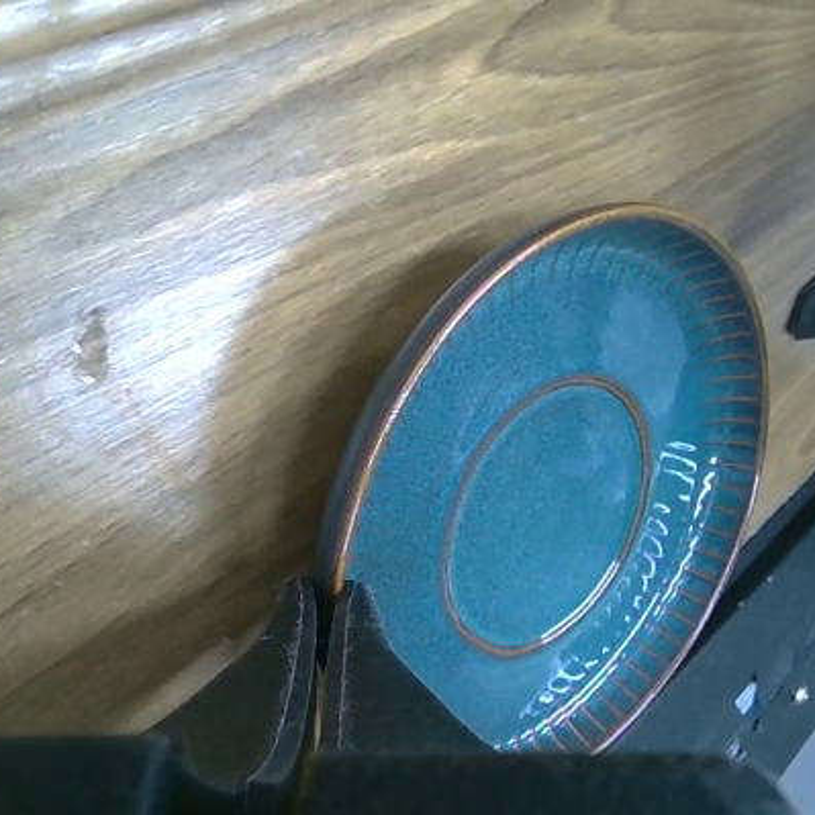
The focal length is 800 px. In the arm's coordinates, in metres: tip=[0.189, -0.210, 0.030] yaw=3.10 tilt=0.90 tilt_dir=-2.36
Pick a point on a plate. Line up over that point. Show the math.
Plate: pixel (564, 491)
Where the gripper would land: (280, 576)
Error right in the image ≈ 0.073 m
Error up in the image ≈ 0.008 m
Image right, in the arm's axes = (cos(yaw), sin(yaw)) = (cos(3.10), sin(3.10)) = (-0.999, 0.042)
Image up, in the arm's axes = (-sin(yaw), cos(yaw)) = (-0.042, -0.999)
Move = error right · image right + error up · image up = 0.073 · (-0.999, 0.042) + 0.008 · (-0.042, -0.999) = (-0.073, -0.005) m
New position = tip + move = (0.189, -0.210) + (-0.073, -0.005) = (0.116, -0.215) m
Distance to move = √((-0.073)² + (-0.005)²) = 0.073 m
Lined up before the move (within 0.02 m)? 0.073 ≥ 0.02, so no
